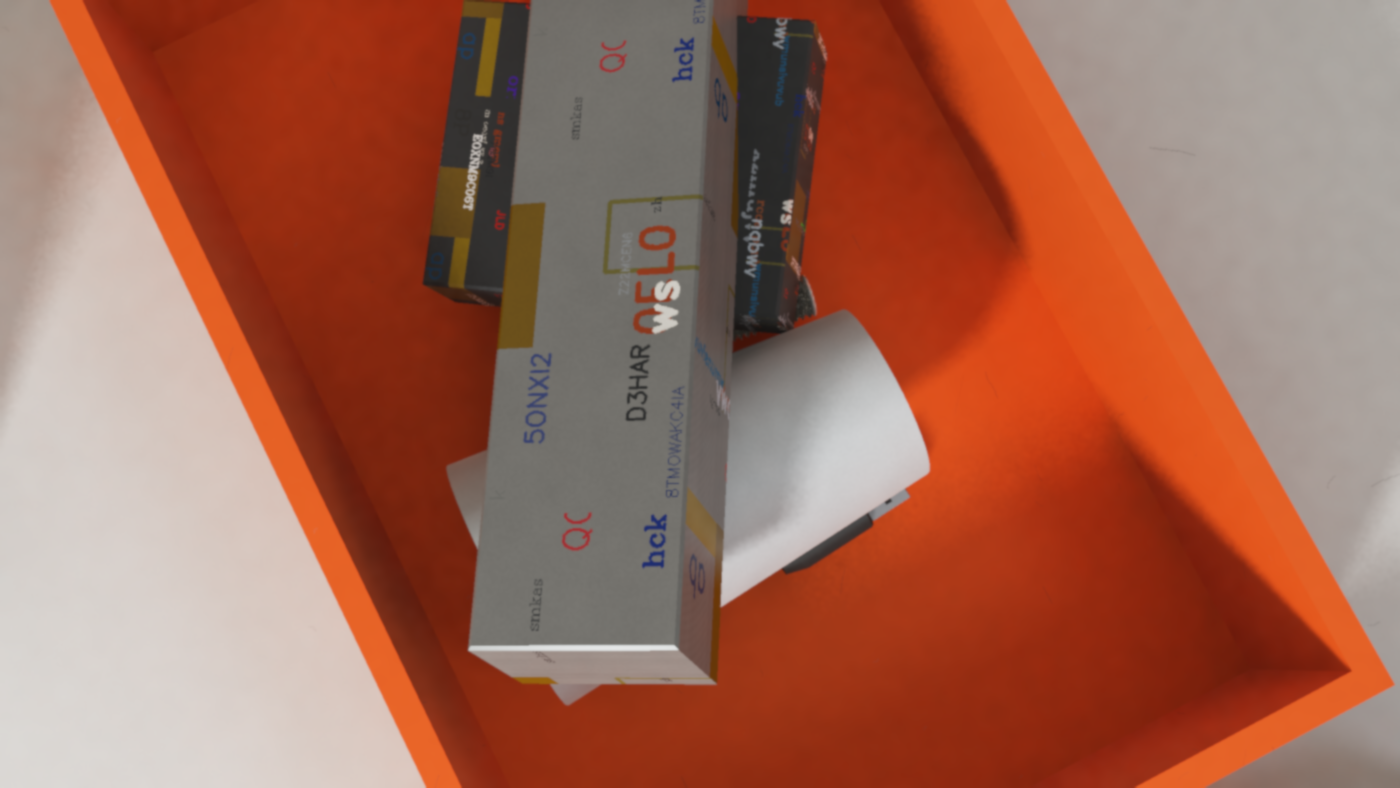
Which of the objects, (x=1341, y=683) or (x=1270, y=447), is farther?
(x=1270, y=447)

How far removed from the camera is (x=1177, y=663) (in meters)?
0.453

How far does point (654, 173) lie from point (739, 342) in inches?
3.49

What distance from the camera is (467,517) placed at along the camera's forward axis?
39.7cm

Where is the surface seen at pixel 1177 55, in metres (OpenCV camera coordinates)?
(0.133, -0.094, 0.481)

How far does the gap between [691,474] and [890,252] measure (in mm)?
131

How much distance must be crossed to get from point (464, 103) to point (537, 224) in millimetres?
63

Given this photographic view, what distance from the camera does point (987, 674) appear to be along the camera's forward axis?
45.2 centimetres

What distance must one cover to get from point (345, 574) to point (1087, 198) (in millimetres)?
189

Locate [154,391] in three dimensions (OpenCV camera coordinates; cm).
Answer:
(-14.8, -0.1, 46.8)

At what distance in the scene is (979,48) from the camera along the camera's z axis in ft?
1.370

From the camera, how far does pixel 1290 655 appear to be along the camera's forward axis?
1.365ft

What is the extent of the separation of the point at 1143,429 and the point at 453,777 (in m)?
0.193

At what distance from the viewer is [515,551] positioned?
0.363 m

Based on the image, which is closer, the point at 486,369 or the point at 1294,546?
the point at 1294,546

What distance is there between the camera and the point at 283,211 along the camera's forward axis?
472 mm

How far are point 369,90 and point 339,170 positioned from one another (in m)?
0.024

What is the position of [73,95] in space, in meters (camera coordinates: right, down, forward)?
(-0.175, -0.083, 0.481)

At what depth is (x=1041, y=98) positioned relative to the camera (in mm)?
401

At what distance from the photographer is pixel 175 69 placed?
47.9 cm
